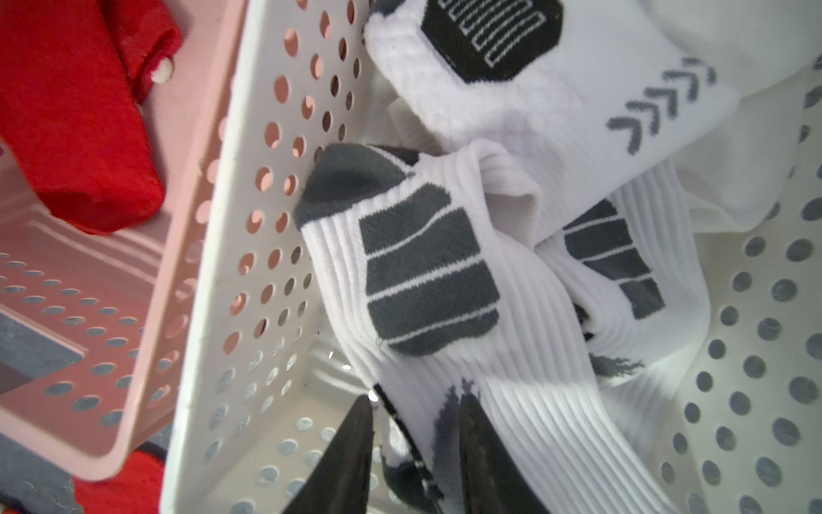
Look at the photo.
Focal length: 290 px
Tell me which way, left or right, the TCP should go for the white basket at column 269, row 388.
left
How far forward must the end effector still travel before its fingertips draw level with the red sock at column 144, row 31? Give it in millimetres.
141 mm
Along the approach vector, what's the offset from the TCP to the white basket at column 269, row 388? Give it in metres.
0.037 m
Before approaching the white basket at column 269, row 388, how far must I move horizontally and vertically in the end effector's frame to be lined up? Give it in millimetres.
72 mm left, then 34 mm down
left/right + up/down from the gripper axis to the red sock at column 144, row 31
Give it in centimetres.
16.0 cm left, then 12.0 cm up
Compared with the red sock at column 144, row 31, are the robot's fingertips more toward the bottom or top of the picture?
bottom
